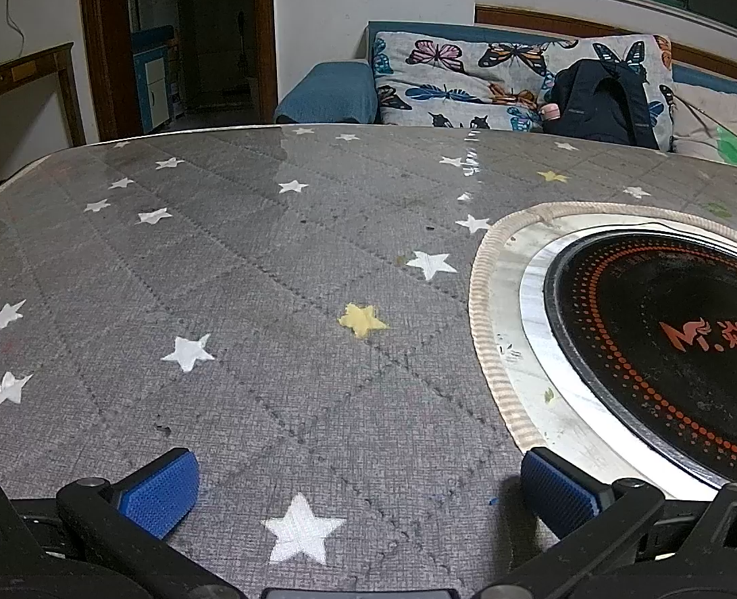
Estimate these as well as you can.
Quick check: how far is the cooktop at pixel (710, 357) from the black backpack at pixel (602, 107)? A rough figure will do.
about 130 cm
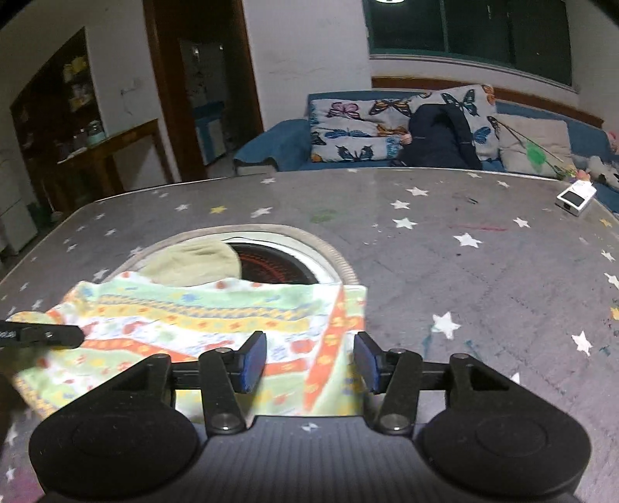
Quick check: how far is pixel (288, 252) from pixel (421, 333)? A rough figure will do.
about 14 cm
